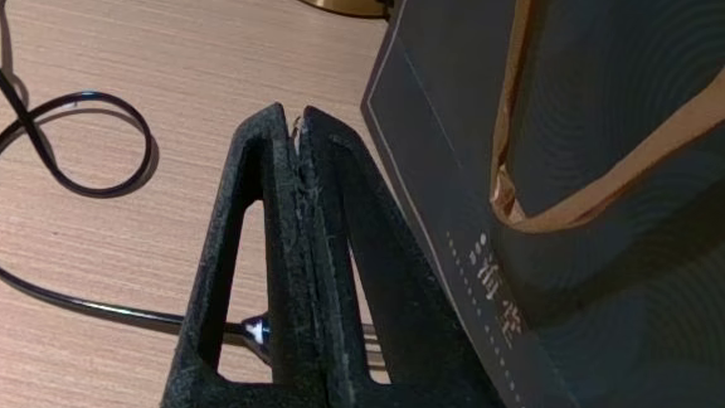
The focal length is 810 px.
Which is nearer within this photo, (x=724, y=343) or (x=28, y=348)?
(x=724, y=343)

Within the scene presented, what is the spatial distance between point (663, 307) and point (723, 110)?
0.084 meters

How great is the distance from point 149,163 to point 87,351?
0.356ft

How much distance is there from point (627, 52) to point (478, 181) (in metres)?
0.095

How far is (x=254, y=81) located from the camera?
446mm

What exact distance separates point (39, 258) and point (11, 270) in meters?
0.013

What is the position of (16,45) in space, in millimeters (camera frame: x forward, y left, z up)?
(419, 187, 85)

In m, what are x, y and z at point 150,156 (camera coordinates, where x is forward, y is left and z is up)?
(0.386, 0.103, 0.022)

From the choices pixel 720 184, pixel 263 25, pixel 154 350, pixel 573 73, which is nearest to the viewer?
pixel 720 184

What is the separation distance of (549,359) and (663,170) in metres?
0.087

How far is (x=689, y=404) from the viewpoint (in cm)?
24.1

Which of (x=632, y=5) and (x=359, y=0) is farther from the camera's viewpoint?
(x=359, y=0)

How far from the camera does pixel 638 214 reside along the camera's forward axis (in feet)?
0.836

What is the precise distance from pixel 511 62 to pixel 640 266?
72 millimetres

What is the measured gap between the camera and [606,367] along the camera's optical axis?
27.3 centimetres

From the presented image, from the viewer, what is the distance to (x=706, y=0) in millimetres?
227

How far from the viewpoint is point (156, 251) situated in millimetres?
349

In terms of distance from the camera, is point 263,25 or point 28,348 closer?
point 28,348

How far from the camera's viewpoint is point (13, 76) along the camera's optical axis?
402mm

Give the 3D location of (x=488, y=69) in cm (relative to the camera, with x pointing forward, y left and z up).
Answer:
(32.3, -4.7, 5.1)

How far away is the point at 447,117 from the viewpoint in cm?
35.9

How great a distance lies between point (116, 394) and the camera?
0.298 metres

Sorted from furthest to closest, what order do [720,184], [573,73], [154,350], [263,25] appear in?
[263,25] → [154,350] → [573,73] → [720,184]
